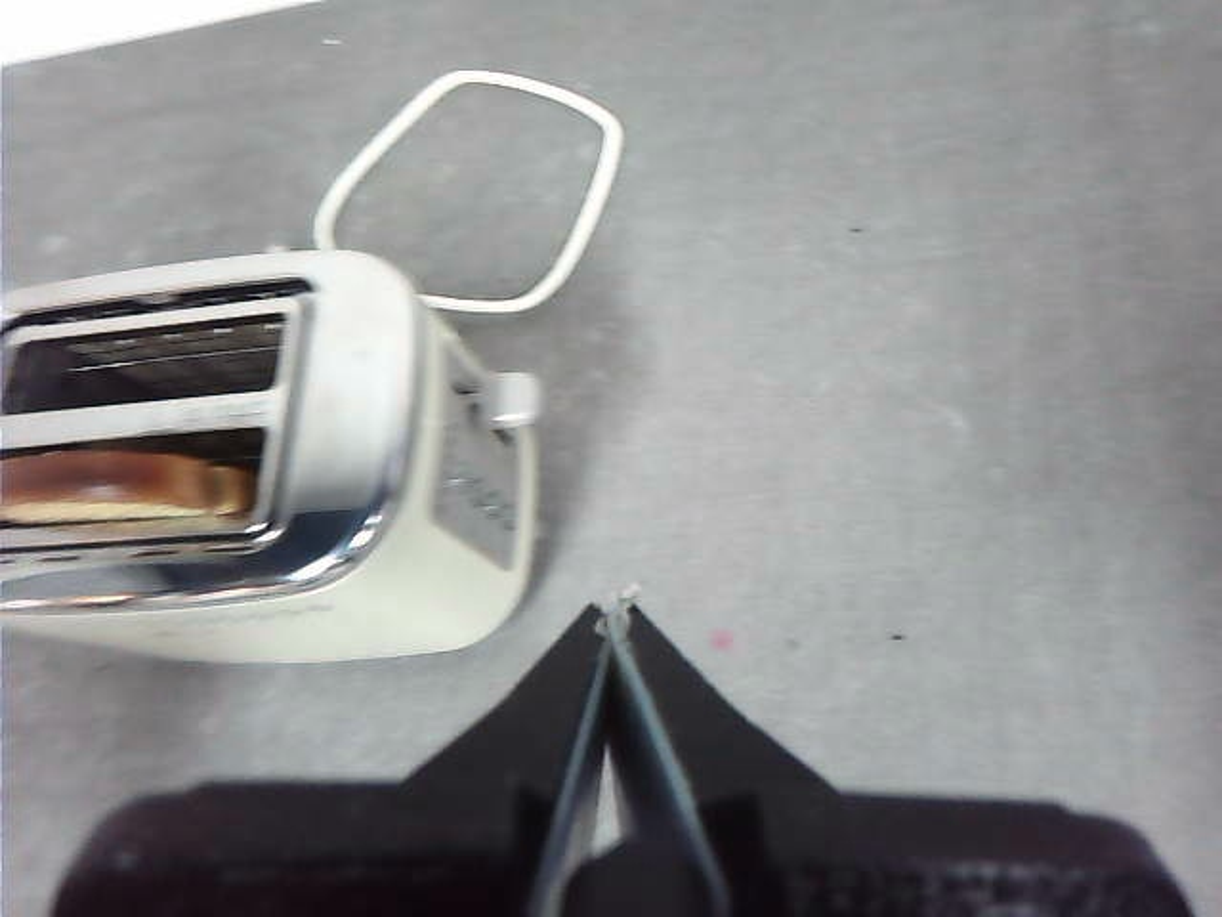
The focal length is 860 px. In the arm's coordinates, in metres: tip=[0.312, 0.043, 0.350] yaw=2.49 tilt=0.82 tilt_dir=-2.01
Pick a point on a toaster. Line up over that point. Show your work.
Toaster: pixel (264, 463)
Spot straight below the gripper: (769, 775)
Gap right in the picture ≈ -0.178 m
Gap up in the picture ≈ 0.105 m
Picture right, in the arm's axes = (cos(yaw), sin(yaw)) = (cos(2.49), sin(2.49)) = (-0.795, 0.606)
Picture up, in the arm's axes = (-sin(yaw), cos(yaw)) = (-0.606, -0.795)
Move = gap right · picture right + gap up · picture up = -0.178 · (-0.795, 0.606) + 0.105 · (-0.606, -0.795) = (0.078, -0.191) m
New position = tip + move = (0.312, 0.043) + (0.078, -0.191) = (0.390, -0.148) m
Length of the move = √(0.078² + (-0.191)²) = 0.206 m
Lined up already (within 0.02 m)? 0.206 ≥ 0.02, so no
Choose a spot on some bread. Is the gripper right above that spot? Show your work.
Bread: pixel (83, 486)
Spot straight below the gripper: (769, 775)
Gap right in the picture ≈ -0.221 m
Gap up in the picture ≈ 0.084 m
Picture right, in the arm's axes = (cos(yaw), sin(yaw)) = (cos(2.49), sin(2.49)) = (-0.795, 0.606)
Picture up, in the arm's axes = (-sin(yaw), cos(yaw)) = (-0.606, -0.795)
Move = gap right · picture right + gap up · picture up = -0.221 · (-0.795, 0.606) + 0.084 · (-0.606, -0.795) = (0.125, -0.201) m
New position = tip + move = (0.312, 0.043) + (0.125, -0.201) = (0.437, -0.158) m
Length of the move = √(0.125² + (-0.201)²) = 0.237 m
Lined up (within 0.02 m)? 0.237 ≥ 0.02, so no
